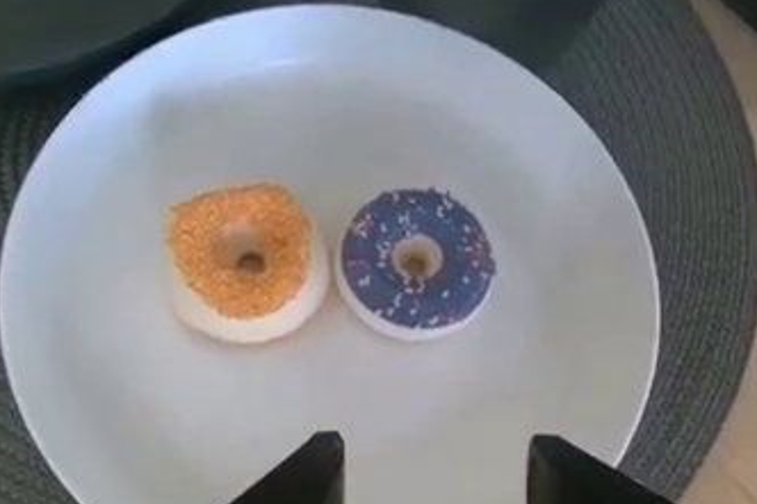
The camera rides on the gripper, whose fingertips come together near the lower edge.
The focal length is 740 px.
Along the gripper's pointing direction, would the orange donut at pixel (249, 263) lie beyond a 10 inches advance?
no
do i go right to grab the orange donut at pixel (249, 263)?
no
How far must the end effector move forward until its tips are level with the purple donut at pixel (418, 263)?
around 5.3 inches
What vertical jog, in the gripper's frame, puts the fingertips in line with the orange donut at pixel (249, 263)?
up 0.2 inches
